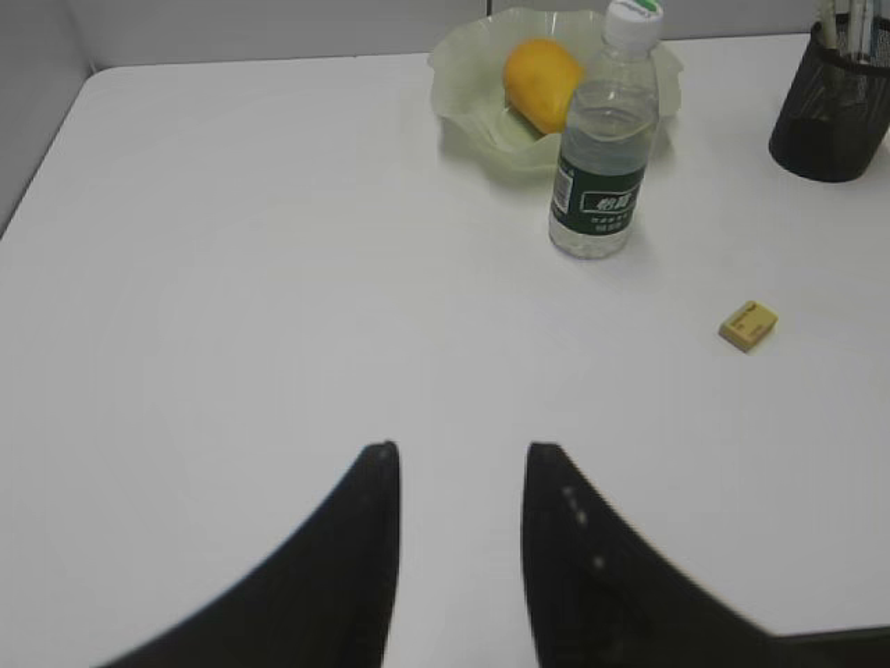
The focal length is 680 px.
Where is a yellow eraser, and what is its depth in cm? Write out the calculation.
Pixel: (753, 320)
Edge pixels: (736, 313), (761, 338)
Span in pixels = √((761 − 736)² + (338 − 313)²) = 35 px
Physical span ≈ 2.2 cm
Depth = focal length × physical span ÷ span in pixels = 680 × 2.2 ÷ 35 = 42.7 cm
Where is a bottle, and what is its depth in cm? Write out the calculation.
Pixel: (613, 110)
Edge pixels: (568, 116), (653, 138)
Span in pixels = √((653 − 568)² + (138 − 116)²) = 88 px
Physical span ≈ 5.4 cm
Depth = focal length × physical span ÷ span in pixels = 680 × 5.4 ÷ 88 = 41.7 cm
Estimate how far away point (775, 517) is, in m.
0.36
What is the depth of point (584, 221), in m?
0.47
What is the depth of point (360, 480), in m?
0.10
